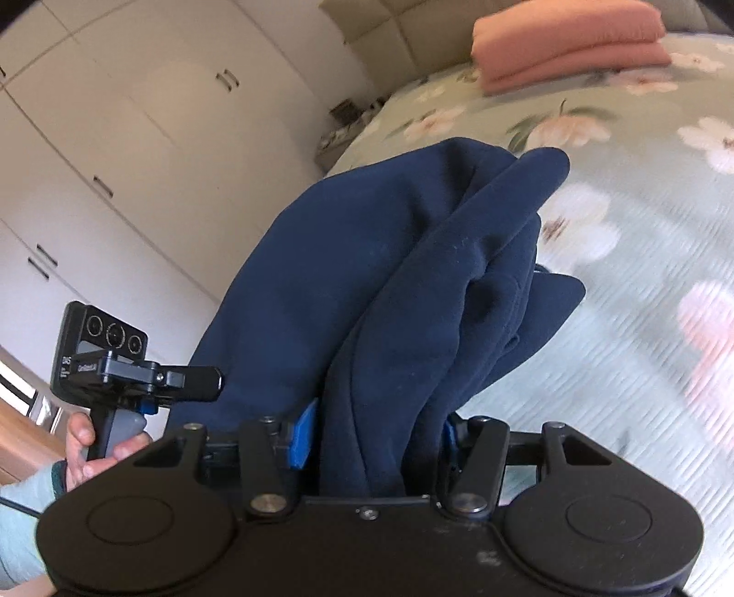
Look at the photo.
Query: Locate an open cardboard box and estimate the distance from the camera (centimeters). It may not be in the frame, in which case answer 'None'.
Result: None
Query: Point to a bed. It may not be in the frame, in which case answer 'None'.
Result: column 642, row 256
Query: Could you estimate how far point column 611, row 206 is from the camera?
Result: About 30 centimetres from the camera.
